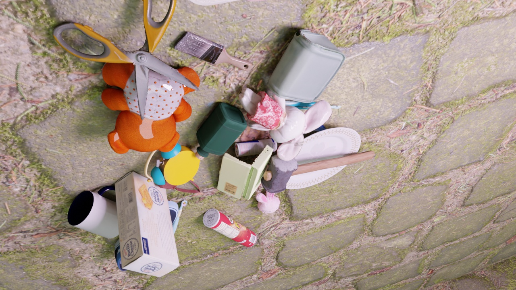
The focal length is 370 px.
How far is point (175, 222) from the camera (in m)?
0.893
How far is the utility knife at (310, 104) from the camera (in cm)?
81.6
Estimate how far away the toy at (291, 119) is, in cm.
75.4
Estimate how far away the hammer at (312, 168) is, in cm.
91.8
